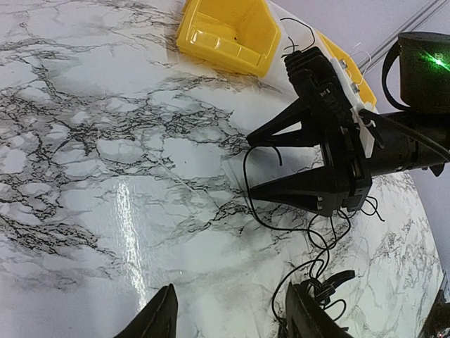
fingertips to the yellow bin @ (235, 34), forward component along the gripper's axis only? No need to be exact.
Approx. 0.36 metres.

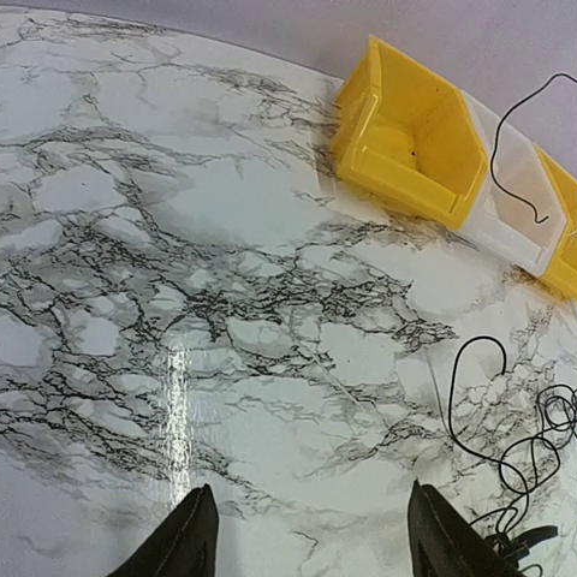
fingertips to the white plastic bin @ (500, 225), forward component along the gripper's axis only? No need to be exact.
Approx. 0.28 metres.

